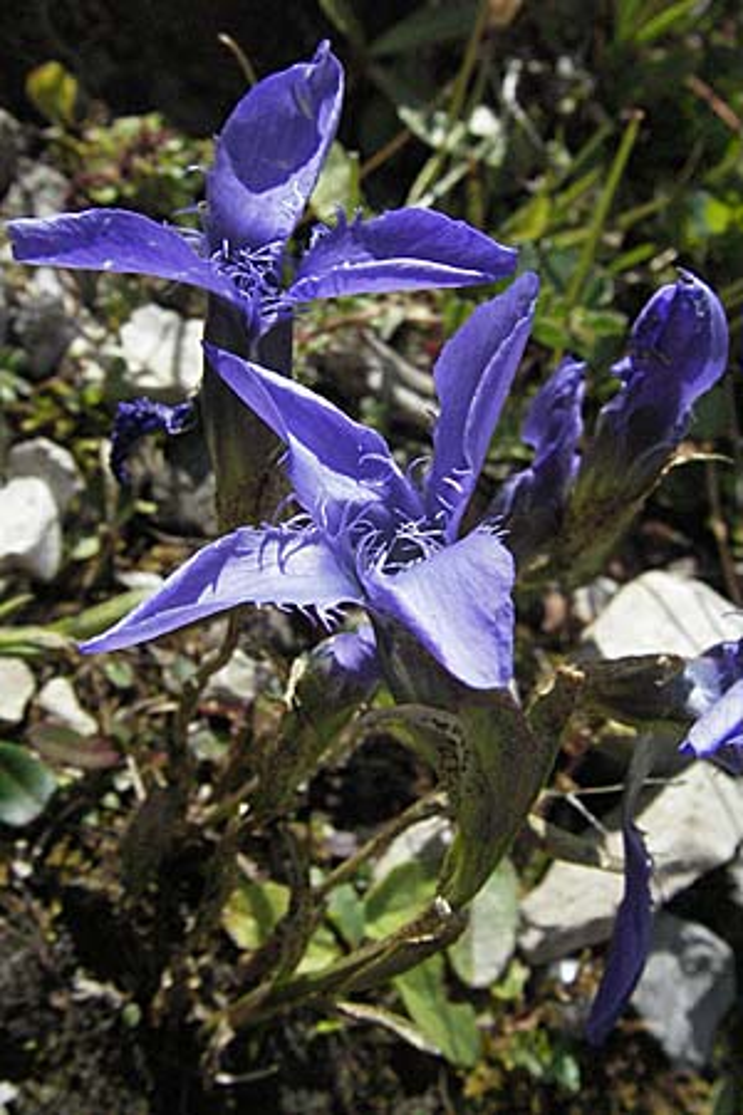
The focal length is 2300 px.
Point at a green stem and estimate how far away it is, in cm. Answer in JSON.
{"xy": [603, 214], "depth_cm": 30.2}
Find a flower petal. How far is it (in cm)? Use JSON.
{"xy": [238, 583], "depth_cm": 17.9}
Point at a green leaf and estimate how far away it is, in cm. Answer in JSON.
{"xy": [489, 930], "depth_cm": 25.5}
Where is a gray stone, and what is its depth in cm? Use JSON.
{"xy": [687, 989], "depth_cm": 26.6}
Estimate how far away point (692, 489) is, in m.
0.314
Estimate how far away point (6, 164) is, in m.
0.295
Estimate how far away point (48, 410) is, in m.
0.281
